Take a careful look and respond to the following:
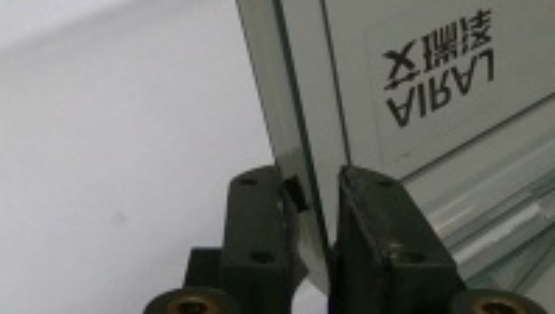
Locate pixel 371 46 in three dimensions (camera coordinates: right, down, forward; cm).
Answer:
(1.4, -1.6, 9.1)

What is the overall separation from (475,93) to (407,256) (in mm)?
37

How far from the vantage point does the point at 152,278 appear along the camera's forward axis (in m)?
0.15

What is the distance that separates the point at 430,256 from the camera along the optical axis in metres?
0.08

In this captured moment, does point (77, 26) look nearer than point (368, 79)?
No

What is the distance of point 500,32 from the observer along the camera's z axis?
0.10 m

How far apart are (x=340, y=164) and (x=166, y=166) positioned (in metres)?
0.08

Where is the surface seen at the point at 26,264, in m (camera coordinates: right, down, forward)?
(-0.063, 0.027, 0.149)

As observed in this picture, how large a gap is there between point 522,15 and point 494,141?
2.1 cm

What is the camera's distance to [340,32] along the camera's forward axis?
89 millimetres

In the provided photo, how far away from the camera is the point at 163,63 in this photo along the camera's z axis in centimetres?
19.4

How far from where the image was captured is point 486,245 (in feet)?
0.33

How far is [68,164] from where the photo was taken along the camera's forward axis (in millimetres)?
168

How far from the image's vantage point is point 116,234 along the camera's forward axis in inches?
6.11

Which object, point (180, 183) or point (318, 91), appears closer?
point (318, 91)

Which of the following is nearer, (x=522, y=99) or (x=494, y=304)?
(x=494, y=304)

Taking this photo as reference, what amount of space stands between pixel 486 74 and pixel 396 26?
0.02 m
